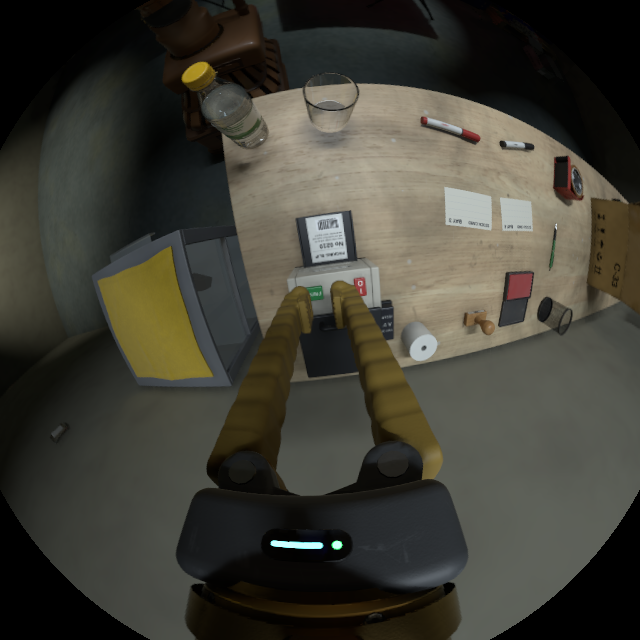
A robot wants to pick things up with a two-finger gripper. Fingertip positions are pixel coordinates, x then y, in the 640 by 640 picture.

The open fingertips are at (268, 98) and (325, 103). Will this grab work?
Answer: No

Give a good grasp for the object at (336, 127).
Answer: [[299, 111], [359, 116]]

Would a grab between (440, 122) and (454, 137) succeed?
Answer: No

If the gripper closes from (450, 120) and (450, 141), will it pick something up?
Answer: Yes

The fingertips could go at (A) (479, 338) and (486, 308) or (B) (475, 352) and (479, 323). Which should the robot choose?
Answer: A

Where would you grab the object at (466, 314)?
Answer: [[479, 337], [487, 309]]

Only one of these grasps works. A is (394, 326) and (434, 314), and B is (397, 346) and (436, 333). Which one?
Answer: B

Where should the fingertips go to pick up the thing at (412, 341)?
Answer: [[402, 351], [432, 327]]

